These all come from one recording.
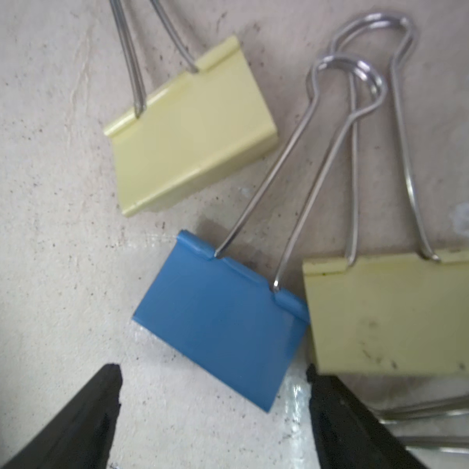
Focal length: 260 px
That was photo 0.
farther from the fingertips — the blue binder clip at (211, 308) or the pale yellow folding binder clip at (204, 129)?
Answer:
The pale yellow folding binder clip
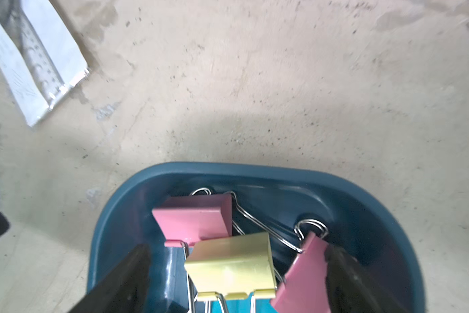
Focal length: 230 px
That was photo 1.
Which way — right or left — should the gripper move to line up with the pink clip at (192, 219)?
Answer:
Left
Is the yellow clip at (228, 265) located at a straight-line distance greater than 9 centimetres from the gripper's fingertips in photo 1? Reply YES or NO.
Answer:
NO
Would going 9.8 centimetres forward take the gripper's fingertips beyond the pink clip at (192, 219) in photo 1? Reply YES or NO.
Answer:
YES
